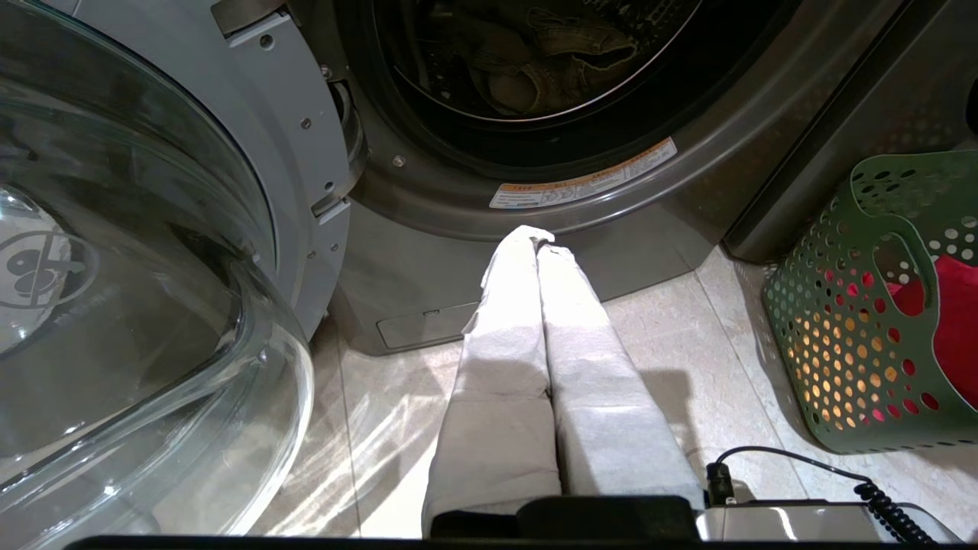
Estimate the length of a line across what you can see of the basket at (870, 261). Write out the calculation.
True span: about 40.5 cm
Endpoints: (870, 158), (870, 451)
Span in the image = 451 - 158 = 293 px
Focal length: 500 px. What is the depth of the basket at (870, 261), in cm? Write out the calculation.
Distance = focal length * true span / span in the image = 500 * 40.5 / 293 = 69.1 cm
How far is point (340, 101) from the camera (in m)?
0.405
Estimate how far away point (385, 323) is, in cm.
73.3
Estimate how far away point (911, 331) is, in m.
0.573
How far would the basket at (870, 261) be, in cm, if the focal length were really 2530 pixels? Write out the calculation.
Distance = focal length * true span / span in the image = 2530 * 40.5 / 293 = 349.7 cm
